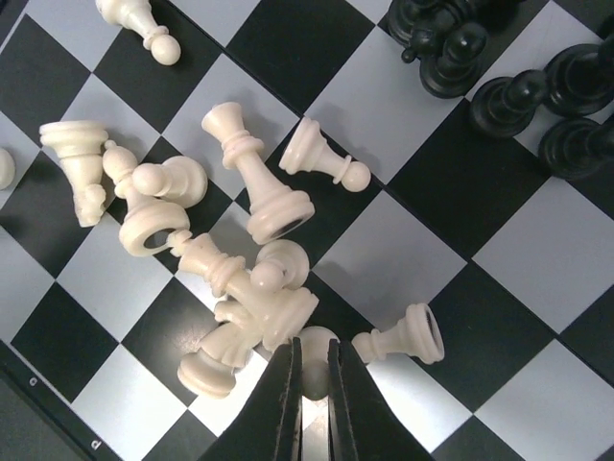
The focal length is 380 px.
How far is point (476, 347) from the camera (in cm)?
10.6
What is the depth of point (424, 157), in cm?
10.4
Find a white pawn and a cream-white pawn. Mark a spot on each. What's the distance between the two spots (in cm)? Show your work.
White pawn: at (308, 153), depth ≈ 9.6 cm
Cream-white pawn: at (414, 336), depth ≈ 9.5 cm
Offset in the image plane ≈ 5.4 cm
Depth offset = 9.6 - 9.5 = 0.1 cm
Distance = √(offset in the image plane² + depth offset²) = √(5.4² + 0.1²) = 5.4 cm
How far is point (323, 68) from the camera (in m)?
0.107
